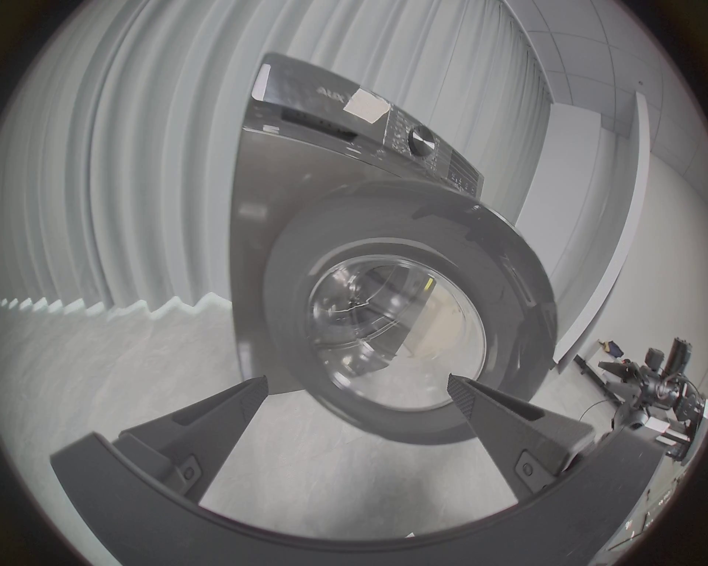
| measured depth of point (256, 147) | 0.22m |
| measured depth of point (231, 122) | 0.48m |
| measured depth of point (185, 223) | 0.58m |
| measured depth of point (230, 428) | 0.06m |
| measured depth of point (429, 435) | 0.28m |
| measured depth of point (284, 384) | 0.56m |
